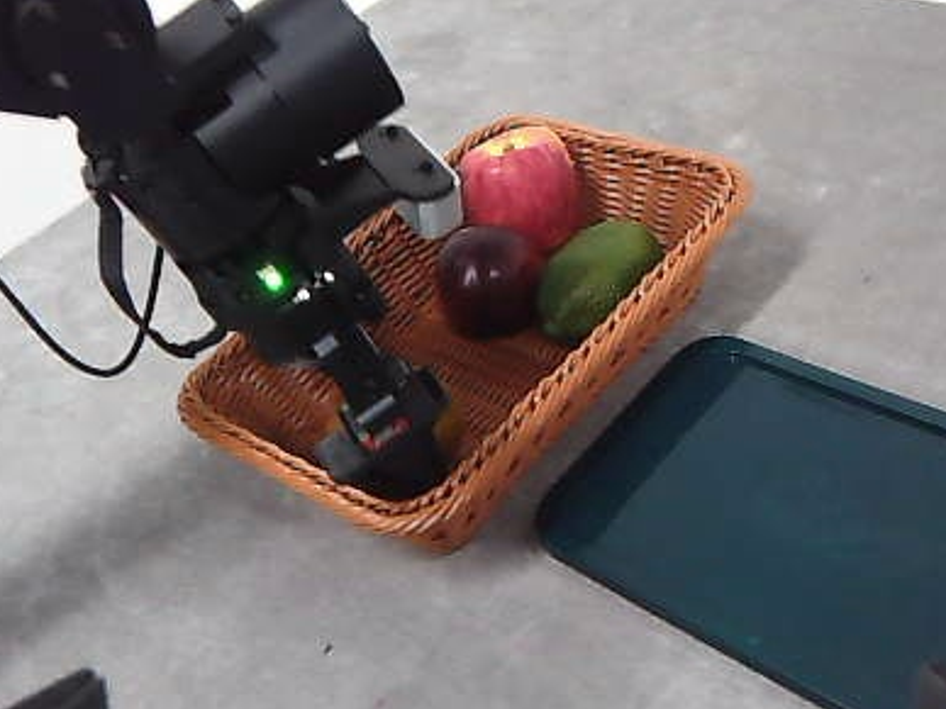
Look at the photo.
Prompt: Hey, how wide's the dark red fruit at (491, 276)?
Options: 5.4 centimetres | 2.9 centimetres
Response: 5.4 centimetres

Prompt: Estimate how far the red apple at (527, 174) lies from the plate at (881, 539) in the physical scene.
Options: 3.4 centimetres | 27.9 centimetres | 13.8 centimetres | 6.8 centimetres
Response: 27.9 centimetres

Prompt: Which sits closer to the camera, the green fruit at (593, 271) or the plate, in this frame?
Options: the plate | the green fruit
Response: the plate

